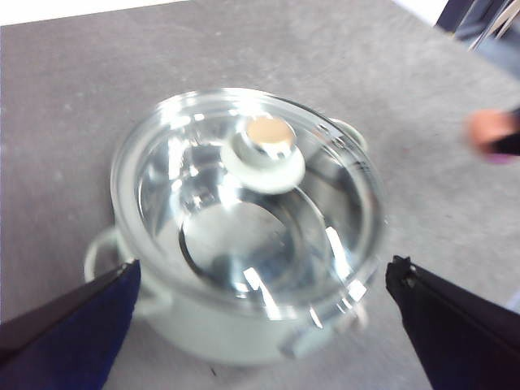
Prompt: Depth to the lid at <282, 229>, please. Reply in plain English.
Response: Estimated at 44.4 cm.

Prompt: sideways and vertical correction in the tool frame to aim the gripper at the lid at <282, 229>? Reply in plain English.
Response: Shift 2.0 cm right and 12.2 cm down.

